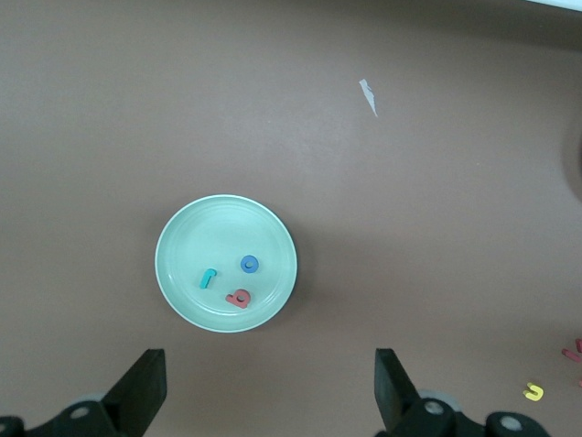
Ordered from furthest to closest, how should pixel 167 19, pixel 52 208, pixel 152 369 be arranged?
pixel 52 208 → pixel 167 19 → pixel 152 369

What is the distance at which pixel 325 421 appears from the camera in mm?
551

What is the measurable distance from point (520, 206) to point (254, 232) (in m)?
0.387

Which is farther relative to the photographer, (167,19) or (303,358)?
(303,358)

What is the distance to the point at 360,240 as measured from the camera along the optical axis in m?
0.515

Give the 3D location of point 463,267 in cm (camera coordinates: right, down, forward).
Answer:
(25.6, 7.3, 52.0)

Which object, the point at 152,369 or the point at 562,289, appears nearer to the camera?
the point at 152,369

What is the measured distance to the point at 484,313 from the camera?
529 millimetres

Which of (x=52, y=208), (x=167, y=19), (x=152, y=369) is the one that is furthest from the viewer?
(x=52, y=208)

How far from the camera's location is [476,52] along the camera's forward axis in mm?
482

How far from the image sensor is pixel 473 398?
54.6 cm

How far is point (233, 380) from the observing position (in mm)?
542

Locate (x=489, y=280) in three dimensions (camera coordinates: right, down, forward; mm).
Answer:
(296, 93, 523)

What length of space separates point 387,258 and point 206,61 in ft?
1.233

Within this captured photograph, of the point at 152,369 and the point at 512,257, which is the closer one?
the point at 152,369

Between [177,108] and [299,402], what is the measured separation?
0.473 m

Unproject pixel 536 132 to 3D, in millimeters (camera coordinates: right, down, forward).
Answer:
(347, -122, 495)

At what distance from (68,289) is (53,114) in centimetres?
25.0

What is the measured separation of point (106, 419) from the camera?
0.331 ft

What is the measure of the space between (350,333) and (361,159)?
259 millimetres

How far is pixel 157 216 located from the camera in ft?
1.673

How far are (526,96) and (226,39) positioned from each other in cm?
42.2

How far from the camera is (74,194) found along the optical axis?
50.6 cm
